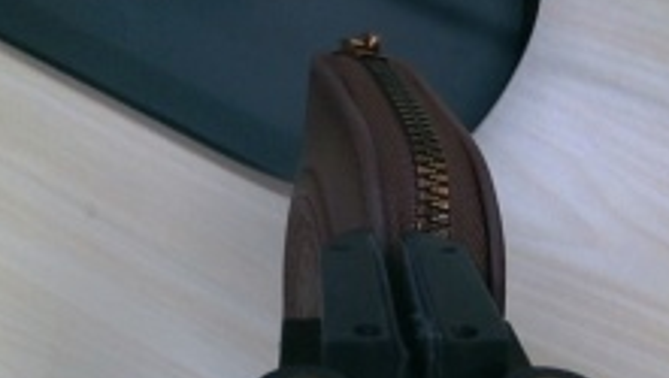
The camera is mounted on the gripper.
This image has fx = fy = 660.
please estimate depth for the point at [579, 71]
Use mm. 277 mm
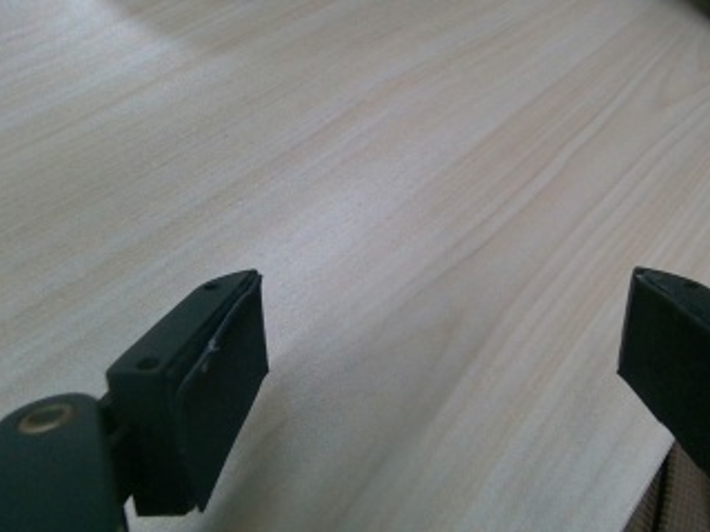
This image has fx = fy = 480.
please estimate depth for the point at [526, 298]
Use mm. 148 mm
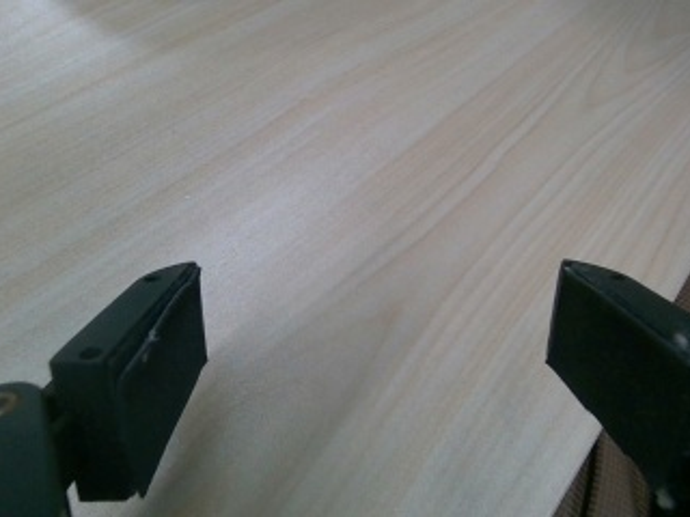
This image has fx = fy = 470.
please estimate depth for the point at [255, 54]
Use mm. 173 mm
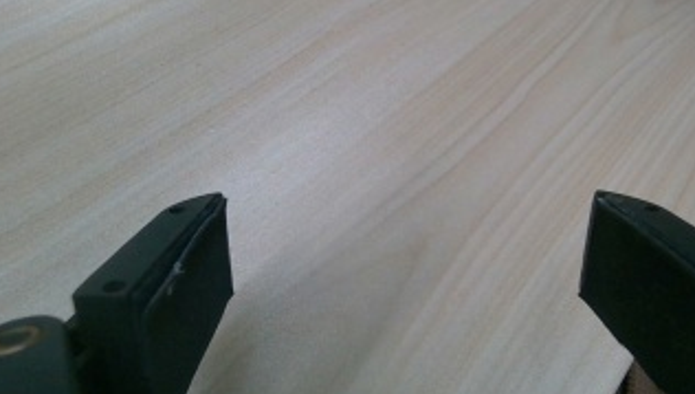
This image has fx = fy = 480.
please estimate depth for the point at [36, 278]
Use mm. 122 mm
